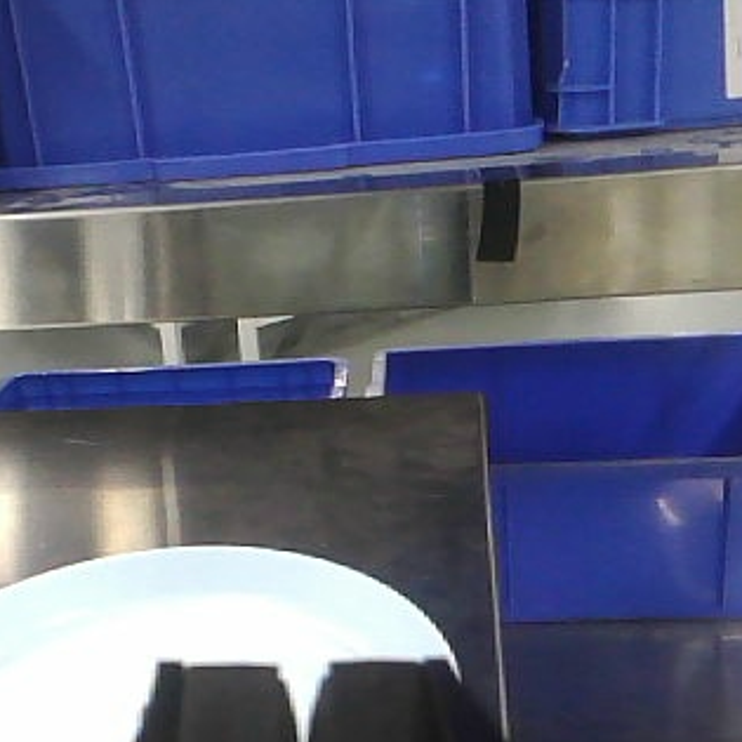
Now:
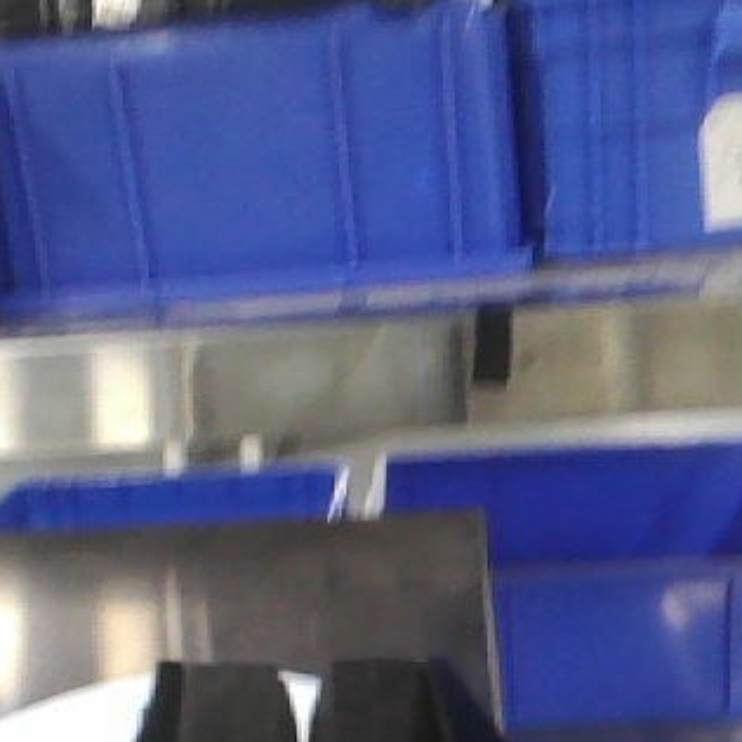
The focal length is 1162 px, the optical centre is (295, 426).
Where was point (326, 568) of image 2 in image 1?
[325, 448]
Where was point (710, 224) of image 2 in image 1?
[727, 98]
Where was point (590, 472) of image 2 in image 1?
[591, 365]
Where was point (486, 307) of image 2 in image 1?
[494, 179]
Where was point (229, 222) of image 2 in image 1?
[228, 94]
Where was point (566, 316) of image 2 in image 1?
[577, 188]
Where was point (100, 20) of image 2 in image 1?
out of view
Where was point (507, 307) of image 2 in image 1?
[516, 178]
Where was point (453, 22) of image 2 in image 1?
out of view
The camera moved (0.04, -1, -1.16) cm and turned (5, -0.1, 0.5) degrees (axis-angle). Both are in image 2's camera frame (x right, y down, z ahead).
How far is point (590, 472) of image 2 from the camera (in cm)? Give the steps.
Same point in image 1: (591, 365)
Lens distortion: small
Without the rotation = (591, 365) rotated by (-5, 0.1, -0.5) degrees = (593, 464)
Disparity in y = 464 − 472 = -8 px, too small to triangulate
Depth ≈ 136.0 cm
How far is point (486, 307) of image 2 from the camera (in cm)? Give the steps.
Same point in image 1: (494, 179)
Lens distortion: small
Without the rotation = (494, 179) rotated by (-5, 0.1, -0.5) degrees = (491, 282)
Disparity in y = 282 − 307 = -25 px
Pixels from centre = 282 − 426 = -144 px
Depth = (focal length × move down − pixels from centre × move ahead) ÷ disparity = (1162 × (-1) − (-144) × (-1.16)) ÷ (-25) = (-1162 − 167.04) ÷ (-25) = -1329.04 ÷ (-25) = 53.2 cm
